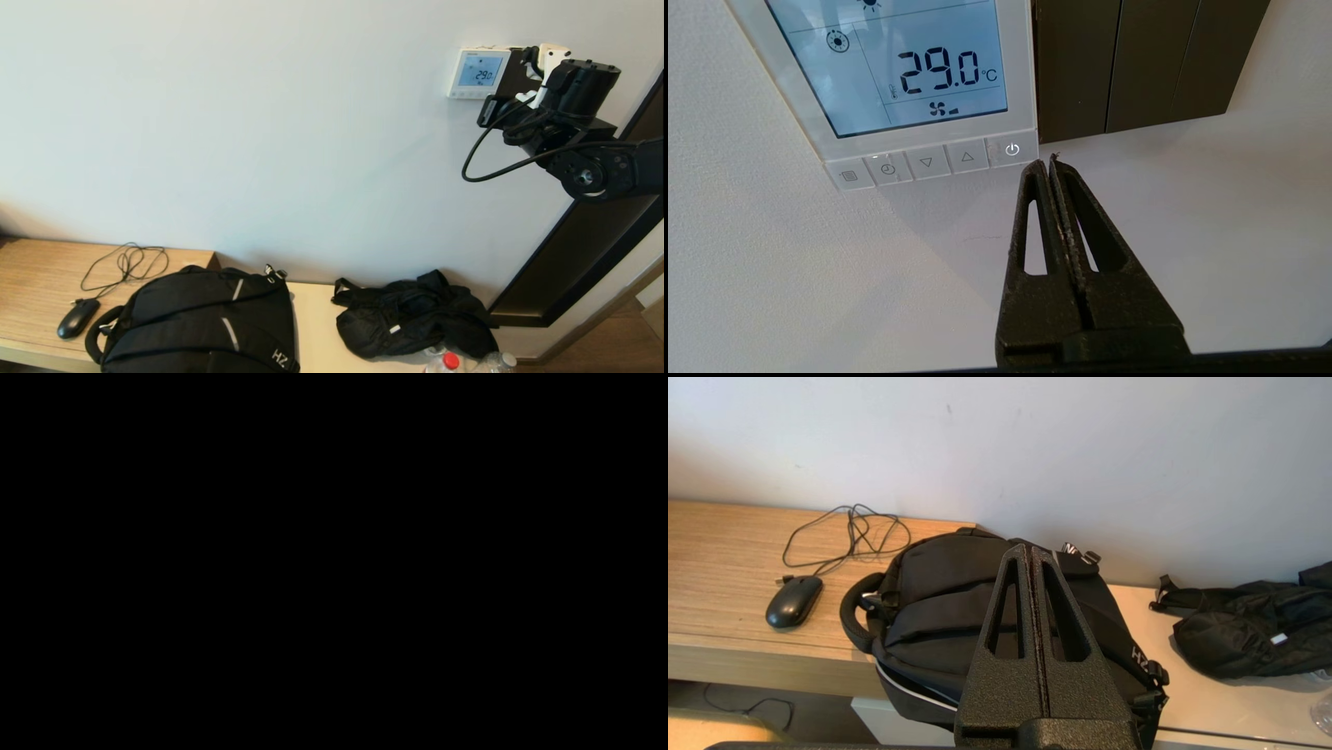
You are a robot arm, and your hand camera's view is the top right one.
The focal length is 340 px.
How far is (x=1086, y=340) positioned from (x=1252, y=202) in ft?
0.666

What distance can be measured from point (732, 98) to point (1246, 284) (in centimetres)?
35.3

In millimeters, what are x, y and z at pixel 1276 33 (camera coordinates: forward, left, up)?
(141, -118, 67)

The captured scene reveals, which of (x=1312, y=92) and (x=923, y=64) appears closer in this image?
(x=923, y=64)

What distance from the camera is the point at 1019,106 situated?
5.20 inches

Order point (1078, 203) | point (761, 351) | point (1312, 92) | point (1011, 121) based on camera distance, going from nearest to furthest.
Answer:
point (1078, 203)
point (1011, 121)
point (1312, 92)
point (761, 351)

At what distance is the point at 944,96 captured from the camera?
0.126 m

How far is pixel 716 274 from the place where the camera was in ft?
0.618

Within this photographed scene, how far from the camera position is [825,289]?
20.9 centimetres

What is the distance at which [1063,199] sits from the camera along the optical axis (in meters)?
0.107

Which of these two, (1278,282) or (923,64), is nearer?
(923,64)

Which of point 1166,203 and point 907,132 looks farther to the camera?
point 1166,203

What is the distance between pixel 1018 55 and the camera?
11.8 cm

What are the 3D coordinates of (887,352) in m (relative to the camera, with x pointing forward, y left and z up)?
(0.262, 0.089, -0.128)

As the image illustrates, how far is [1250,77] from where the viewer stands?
0.153 meters

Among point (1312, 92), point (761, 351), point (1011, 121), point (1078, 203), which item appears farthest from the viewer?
point (761, 351)

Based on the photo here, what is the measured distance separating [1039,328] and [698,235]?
0.192 metres

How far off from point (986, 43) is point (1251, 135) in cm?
15.0

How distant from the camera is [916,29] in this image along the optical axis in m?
0.110

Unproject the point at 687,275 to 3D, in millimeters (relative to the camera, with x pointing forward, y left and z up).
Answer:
(185, 174, -48)

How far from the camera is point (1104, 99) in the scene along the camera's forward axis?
0.456 feet

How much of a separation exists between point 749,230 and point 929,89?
131 millimetres

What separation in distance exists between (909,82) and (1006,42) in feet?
0.124
